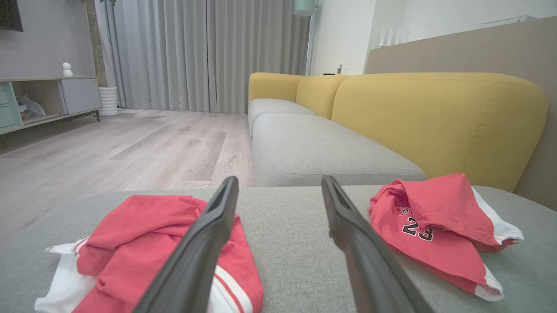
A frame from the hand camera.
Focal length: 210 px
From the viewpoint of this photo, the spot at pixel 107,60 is 298.2 cm away.
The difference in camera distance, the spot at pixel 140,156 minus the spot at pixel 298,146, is 74.1 cm.
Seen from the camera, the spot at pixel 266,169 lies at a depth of 73.7 cm.
